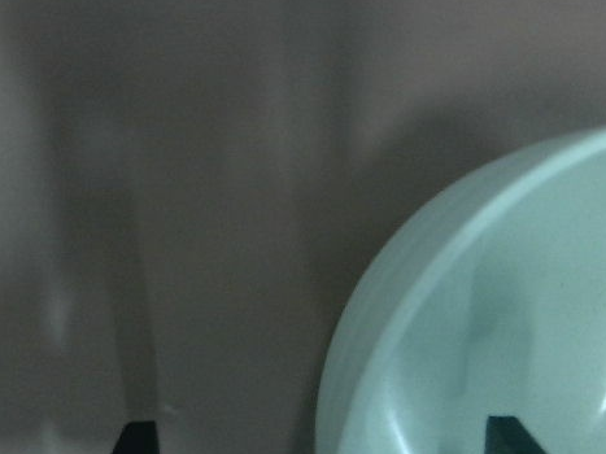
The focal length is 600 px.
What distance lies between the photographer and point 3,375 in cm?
13.7

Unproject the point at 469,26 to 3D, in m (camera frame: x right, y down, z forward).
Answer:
(0.042, -0.051, 0.155)

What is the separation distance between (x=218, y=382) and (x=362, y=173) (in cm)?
6.5

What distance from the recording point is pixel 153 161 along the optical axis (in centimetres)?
13.7

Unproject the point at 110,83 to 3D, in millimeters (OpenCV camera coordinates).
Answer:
(-43, -32, 131)

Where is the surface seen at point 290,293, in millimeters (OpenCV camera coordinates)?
(-3, 17, 154)

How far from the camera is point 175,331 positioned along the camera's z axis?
0.147m

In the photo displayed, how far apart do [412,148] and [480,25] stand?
3.6 cm

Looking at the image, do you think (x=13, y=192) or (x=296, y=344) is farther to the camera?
(x=296, y=344)

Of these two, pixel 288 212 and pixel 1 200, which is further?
pixel 288 212

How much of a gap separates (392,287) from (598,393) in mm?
86

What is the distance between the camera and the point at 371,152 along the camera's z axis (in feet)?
0.503

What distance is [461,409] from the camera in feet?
0.555

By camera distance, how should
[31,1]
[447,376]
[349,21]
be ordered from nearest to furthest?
[31,1], [349,21], [447,376]

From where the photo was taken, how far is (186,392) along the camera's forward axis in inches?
5.95

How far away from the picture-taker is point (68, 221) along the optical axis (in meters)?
0.134

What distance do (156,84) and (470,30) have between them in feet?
0.264

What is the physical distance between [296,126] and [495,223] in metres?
0.057

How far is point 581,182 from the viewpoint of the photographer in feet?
0.505

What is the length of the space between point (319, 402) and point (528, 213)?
0.072 meters

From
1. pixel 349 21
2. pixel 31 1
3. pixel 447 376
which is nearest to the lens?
pixel 31 1

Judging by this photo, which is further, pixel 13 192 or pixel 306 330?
pixel 306 330

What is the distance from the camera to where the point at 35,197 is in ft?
0.431
